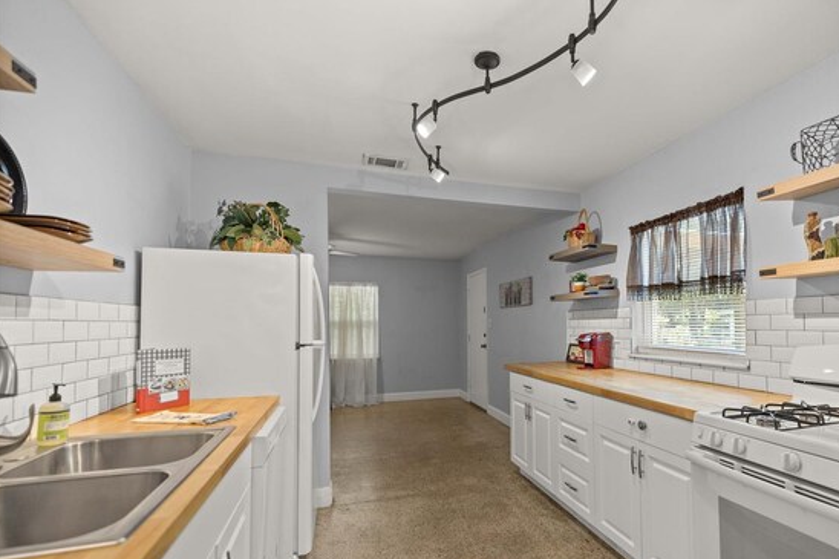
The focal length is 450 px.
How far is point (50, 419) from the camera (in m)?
1.376
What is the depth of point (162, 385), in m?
2.012
